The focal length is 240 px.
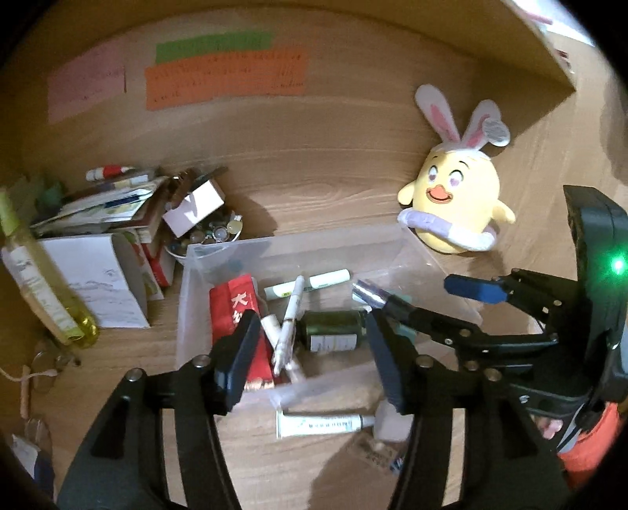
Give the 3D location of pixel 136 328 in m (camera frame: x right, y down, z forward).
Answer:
(-0.215, 0.091, 0.225)

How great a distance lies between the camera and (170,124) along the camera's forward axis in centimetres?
23.5

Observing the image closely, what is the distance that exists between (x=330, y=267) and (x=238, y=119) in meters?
0.227

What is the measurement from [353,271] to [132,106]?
0.374 m

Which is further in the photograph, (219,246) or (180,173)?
(180,173)

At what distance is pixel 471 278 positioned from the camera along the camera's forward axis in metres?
0.171

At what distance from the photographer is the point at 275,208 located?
36.8cm

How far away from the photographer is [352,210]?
16.44 inches

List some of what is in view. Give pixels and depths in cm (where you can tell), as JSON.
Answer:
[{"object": "wooden desk", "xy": [333, 187], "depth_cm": 37.8}, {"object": "yellow plush chick", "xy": [455, 204], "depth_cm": 29.8}, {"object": "green marker", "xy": [310, 282], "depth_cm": 28.4}, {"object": "red packet", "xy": [236, 310]}, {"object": "white tube", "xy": [321, 425], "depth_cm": 16.5}, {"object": "white pen", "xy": [289, 325], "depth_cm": 20.2}]

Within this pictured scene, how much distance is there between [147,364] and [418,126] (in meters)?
0.514

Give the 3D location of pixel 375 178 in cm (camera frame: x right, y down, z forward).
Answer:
(10.6, -13.0, 39.1)

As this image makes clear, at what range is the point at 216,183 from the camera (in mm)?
282

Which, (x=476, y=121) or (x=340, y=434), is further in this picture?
(x=476, y=121)

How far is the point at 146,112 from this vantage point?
210mm

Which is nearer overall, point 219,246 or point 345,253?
point 219,246

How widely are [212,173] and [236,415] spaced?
27.9 centimetres

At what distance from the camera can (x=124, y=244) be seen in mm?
185

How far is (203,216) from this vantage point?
0.844 feet
